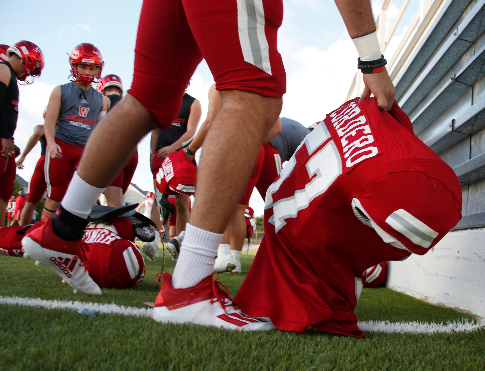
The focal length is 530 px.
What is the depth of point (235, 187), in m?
1.218
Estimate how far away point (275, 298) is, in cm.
126.4
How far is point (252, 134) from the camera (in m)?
1.235
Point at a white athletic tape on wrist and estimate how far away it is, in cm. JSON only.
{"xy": [368, 47], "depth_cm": 132.1}
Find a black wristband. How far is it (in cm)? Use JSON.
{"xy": [372, 65], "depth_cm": 132.5}
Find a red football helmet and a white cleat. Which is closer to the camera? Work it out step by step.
Red football helmet: at (86, 58), depth ≈ 321.0 cm
White cleat: at (203, 307), depth ≈ 119.9 cm
Compare the depths: 119.9 < 321.0
Answer: white cleat
